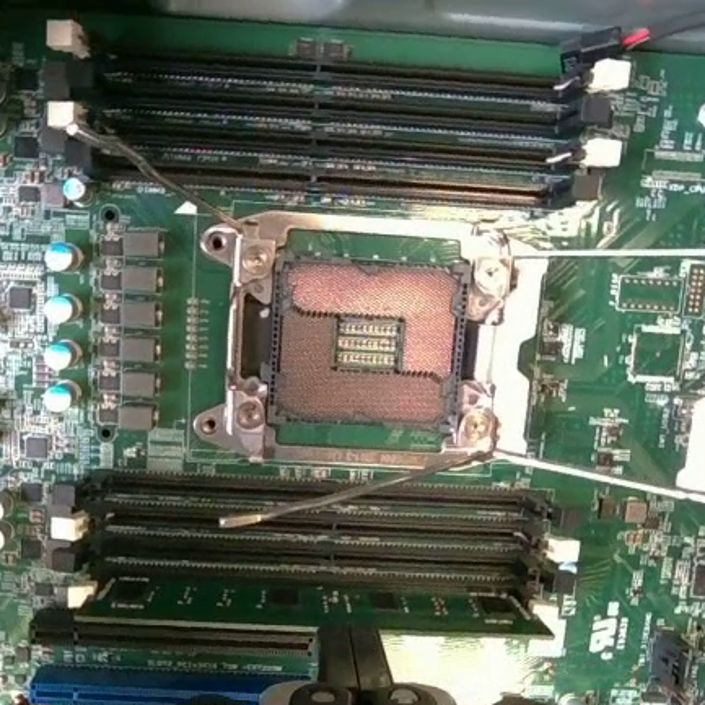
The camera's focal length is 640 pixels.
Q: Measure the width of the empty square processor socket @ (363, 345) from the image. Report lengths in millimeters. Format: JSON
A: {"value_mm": 58}
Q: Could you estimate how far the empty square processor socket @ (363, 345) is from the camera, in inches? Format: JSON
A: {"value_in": 7.8}
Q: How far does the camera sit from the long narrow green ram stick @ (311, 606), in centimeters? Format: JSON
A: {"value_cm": 19.1}
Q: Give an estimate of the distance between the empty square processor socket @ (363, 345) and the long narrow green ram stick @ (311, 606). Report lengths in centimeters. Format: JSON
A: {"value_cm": 8.0}
